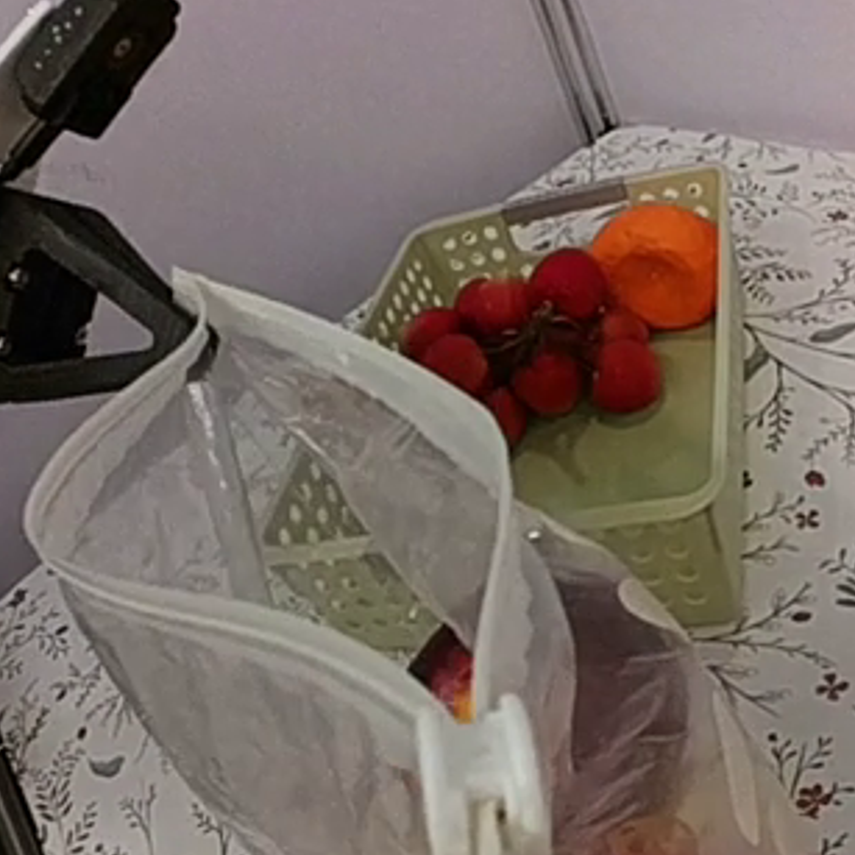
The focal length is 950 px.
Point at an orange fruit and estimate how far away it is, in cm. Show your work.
Pixel: (658, 246)
Opposite edges: (653, 204), (653, 327)
Size in the image = 327 − 204 = 123 px
Real size ≈ 7.1 cm
Distance from the camera = focal length × real size ÷ size in the image = 950 × 7.1 ÷ 123 = 54.8 cm
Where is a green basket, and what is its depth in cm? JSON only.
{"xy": [577, 460], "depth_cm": 50.1}
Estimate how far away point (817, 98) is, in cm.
66.9
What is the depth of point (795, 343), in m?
0.517
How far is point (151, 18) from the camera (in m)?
0.253
